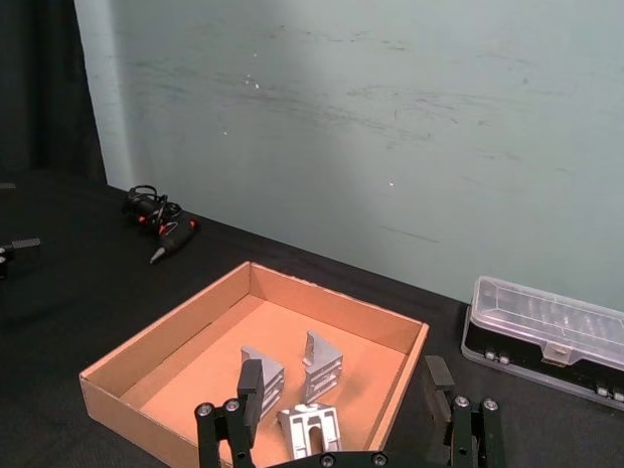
Tell me how far into the scene the spot at pixel <520, 178> sits, measured from the camera. Answer in millimetres. Roughly is fine. Leave out the unit.
637

Tell me how far into the scene the spot at pixel <461, 223> sits, measured from the camera. Answer in millimetres. Roughly is fine. Leave out the unit.
707

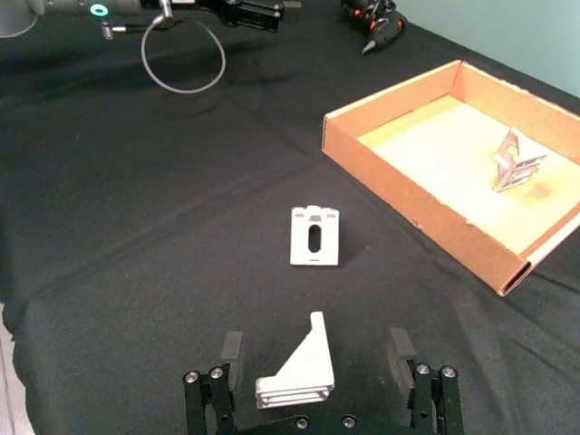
Tell me how far into the scene the spot at pixel <247, 71> sits, measured from the camera. Answer in millimetres. Roughly is fine. Leave out the unit.
450

Tell me how far into the scene the spot at pixel <289, 141> sits, measured from the camera. Answer in millimetres. Roughly is fine. Leave out the unit.
359

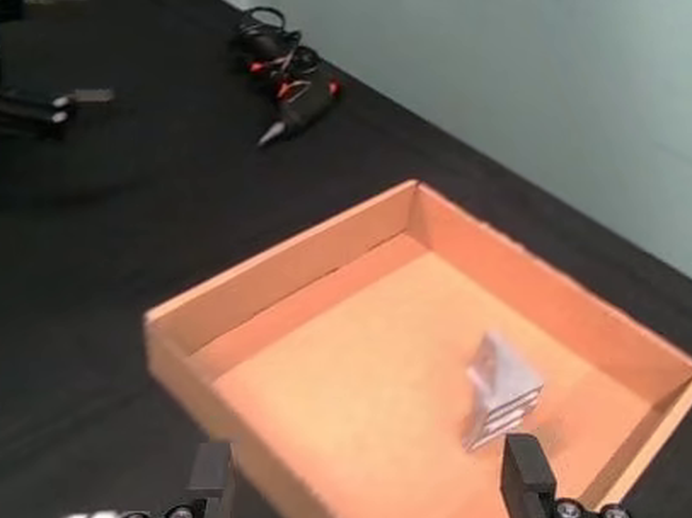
Tell me how far into the scene the spot at pixel <333, 189> sits, measured from the camera. Answer in millimetres. Roughly is fine. Leave out the unit.
480

Tell me how far into the scene the spot at pixel <430, 48> sits, measured from the camera. Answer in millimetres. Roughly is fine. Leave out the unit.
880

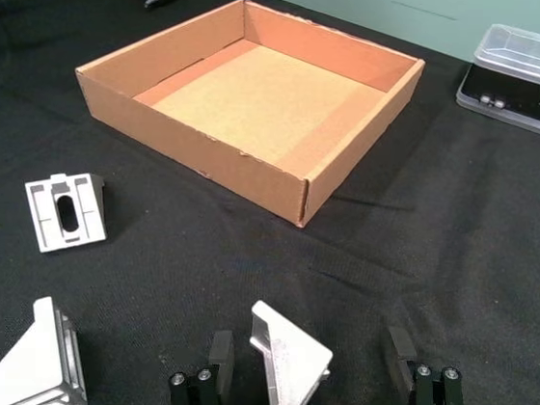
Tell me how far into the scene the spot at pixel <106, 332> sits, measured from the camera. Answer in millimetres. Roughly is fine. Leave out the unit.
190

Tell me how far into the scene the spot at pixel <437, 353> sits, measured from the camera. Answer in millimetres. Roughly is fine. Leave out the unit.
191

